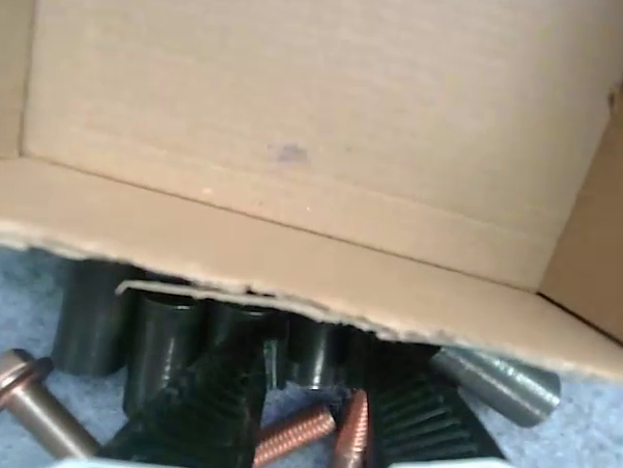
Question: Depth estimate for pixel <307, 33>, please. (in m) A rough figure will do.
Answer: 0.11 m

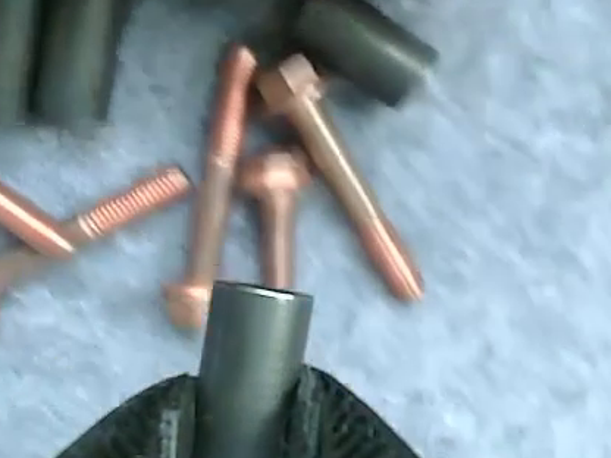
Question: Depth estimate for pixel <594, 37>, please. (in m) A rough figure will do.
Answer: 0.17 m

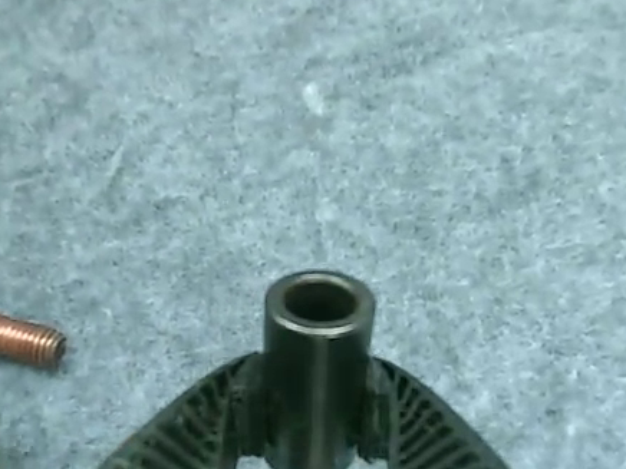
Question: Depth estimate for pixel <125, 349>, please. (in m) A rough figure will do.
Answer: 0.17 m

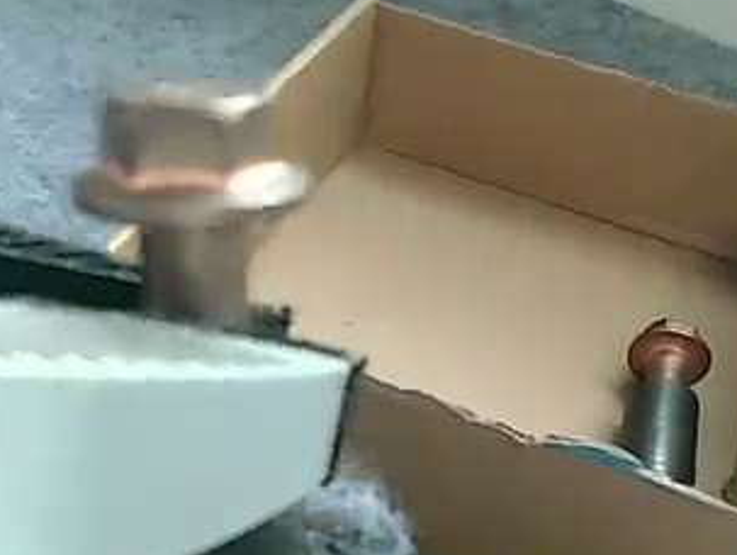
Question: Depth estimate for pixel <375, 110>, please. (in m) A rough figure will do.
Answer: 0.36 m

